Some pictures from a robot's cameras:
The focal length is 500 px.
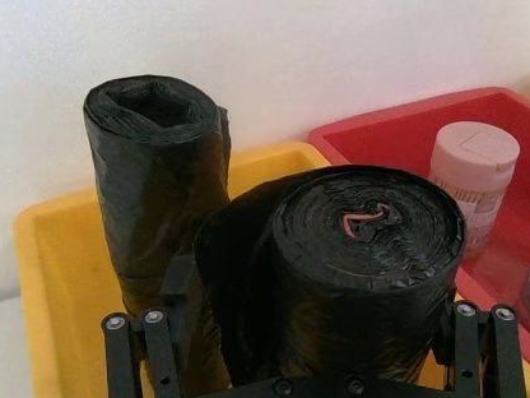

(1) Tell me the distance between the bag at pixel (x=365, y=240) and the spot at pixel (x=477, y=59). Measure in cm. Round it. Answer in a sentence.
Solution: A string stretched from the bag at pixel (x=365, y=240) to the spot at pixel (x=477, y=59) would measure 32 cm.
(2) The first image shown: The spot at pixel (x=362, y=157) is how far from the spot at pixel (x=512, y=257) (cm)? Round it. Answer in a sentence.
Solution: The real-world distance between the spot at pixel (x=512, y=257) and the spot at pixel (x=362, y=157) is approximately 13 cm.
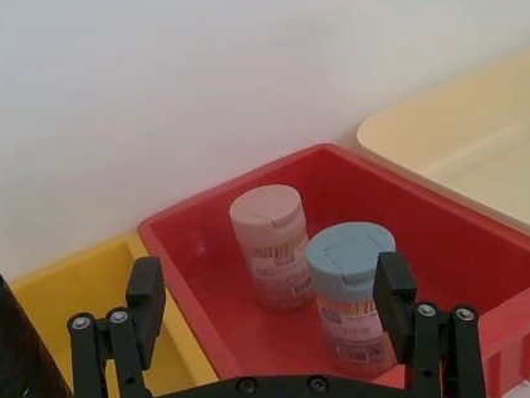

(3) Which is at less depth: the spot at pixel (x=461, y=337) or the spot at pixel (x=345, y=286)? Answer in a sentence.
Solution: When the spot at pixel (x=461, y=337) and the spot at pixel (x=345, y=286) are compared by distance to the camera, the closer is the spot at pixel (x=461, y=337).
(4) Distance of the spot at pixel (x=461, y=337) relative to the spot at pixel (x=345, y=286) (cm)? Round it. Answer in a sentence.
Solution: From the spot at pixel (x=345, y=286) to the spot at pixel (x=461, y=337) it is 13 cm.
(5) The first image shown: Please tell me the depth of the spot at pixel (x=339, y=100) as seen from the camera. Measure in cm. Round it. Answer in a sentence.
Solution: The spot at pixel (x=339, y=100) is at a depth of 35 cm.
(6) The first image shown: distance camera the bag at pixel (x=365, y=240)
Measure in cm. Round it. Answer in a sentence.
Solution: Along the camera's viewing axis, the bag at pixel (x=365, y=240) is 13 cm out.
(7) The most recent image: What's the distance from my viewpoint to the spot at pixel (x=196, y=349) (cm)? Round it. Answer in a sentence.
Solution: The estimated depth of the spot at pixel (x=196, y=349) from the camera is 26 cm.
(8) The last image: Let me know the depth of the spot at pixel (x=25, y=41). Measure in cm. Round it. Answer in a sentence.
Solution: From where the picture was taken, the spot at pixel (x=25, y=41) is about 32 cm away.
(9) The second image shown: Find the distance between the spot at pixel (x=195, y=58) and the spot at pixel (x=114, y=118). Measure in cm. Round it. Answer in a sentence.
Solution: The real-world distance between the spot at pixel (x=195, y=58) and the spot at pixel (x=114, y=118) is approximately 8 cm.
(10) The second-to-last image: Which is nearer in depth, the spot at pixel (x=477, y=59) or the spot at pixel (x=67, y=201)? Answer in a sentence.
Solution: Between the spot at pixel (x=477, y=59) and the spot at pixel (x=67, y=201), the one more in the foreground is the spot at pixel (x=67, y=201).
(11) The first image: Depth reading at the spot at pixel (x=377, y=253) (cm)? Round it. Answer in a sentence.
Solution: The z-distance from the camera to the spot at pixel (x=377, y=253) is 13 cm.
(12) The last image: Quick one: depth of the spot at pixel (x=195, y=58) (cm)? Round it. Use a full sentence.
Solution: The camera's distance to the spot at pixel (x=195, y=58) comes out to 38 cm.
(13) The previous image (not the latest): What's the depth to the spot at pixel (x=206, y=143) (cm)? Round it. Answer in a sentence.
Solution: From the lens, the spot at pixel (x=206, y=143) is about 16 cm away.
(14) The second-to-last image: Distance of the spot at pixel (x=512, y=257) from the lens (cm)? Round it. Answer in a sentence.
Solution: The z-distance from the camera to the spot at pixel (x=512, y=257) is 35 cm.
